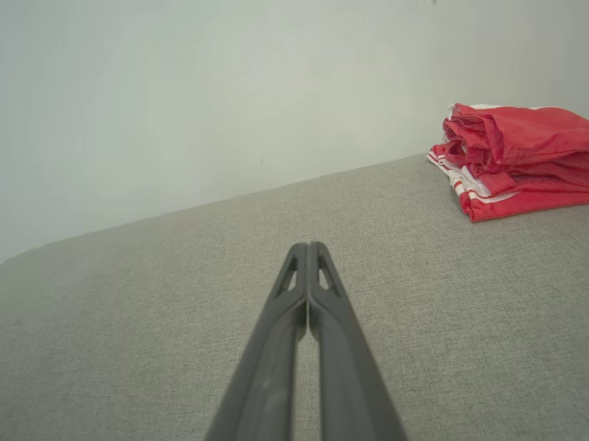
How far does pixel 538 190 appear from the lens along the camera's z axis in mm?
261

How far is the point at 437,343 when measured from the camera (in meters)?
0.18

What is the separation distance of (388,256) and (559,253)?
0.13 meters

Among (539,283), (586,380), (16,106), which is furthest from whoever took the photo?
(16,106)

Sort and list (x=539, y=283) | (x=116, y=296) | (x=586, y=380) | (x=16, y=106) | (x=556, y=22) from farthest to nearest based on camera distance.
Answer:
1. (x=16, y=106)
2. (x=556, y=22)
3. (x=116, y=296)
4. (x=539, y=283)
5. (x=586, y=380)

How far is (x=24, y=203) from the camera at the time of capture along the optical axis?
0.76 metres

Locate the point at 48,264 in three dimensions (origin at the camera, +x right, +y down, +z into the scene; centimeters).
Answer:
(-37.5, 6.8, 47.2)

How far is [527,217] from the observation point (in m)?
0.25

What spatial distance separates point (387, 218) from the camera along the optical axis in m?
0.31

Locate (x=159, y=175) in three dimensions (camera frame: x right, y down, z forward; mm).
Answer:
(-301, -100, 701)

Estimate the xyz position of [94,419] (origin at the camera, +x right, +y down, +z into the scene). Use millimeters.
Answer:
(-146, 145, 211)

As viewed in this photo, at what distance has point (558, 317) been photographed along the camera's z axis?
0.17 metres

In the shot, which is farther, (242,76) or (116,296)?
(242,76)

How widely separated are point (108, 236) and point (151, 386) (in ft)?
1.17

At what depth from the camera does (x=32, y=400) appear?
241 millimetres

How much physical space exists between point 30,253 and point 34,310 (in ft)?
0.98

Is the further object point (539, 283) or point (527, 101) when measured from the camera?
point (527, 101)

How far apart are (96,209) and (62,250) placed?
0.27 metres

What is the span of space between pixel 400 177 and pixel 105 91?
59.9cm

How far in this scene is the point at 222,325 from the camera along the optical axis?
24.6 centimetres

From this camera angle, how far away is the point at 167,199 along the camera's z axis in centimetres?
72.7

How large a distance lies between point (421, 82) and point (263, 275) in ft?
1.69

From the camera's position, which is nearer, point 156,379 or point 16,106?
point 156,379
